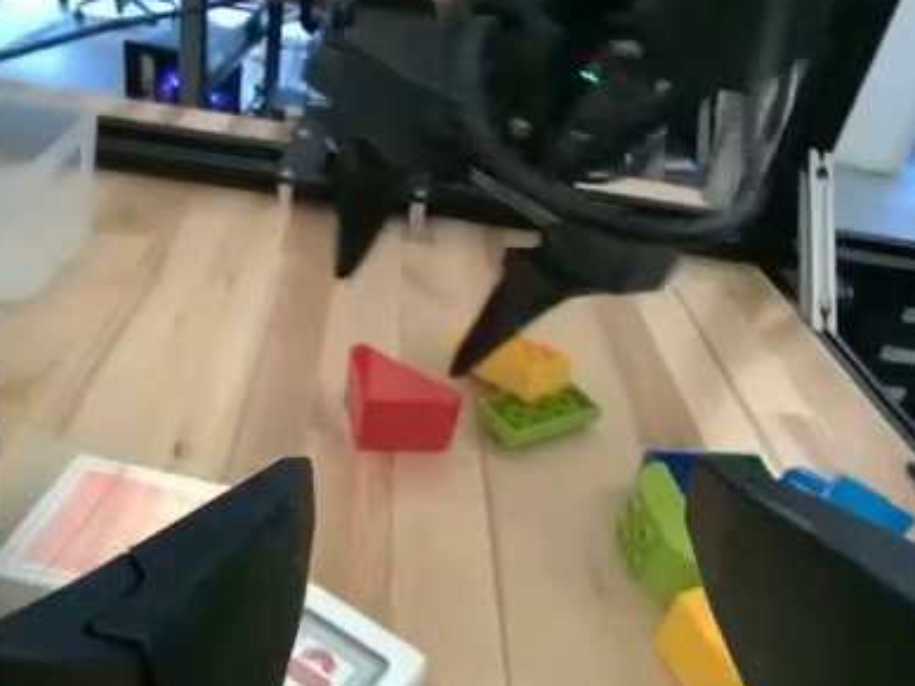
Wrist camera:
Q1. To grab the card pack at column 121, row 519 from the side while staying clear of the red brick at column 404, row 401, approach from its left or right side, camera's view?
Options: left | right
A1. left

Q2. In the camera view, does sliding the card pack at column 121, row 519 away from the red brick at column 404, row 401 mean moving it right or left?
Options: left | right
A2. left

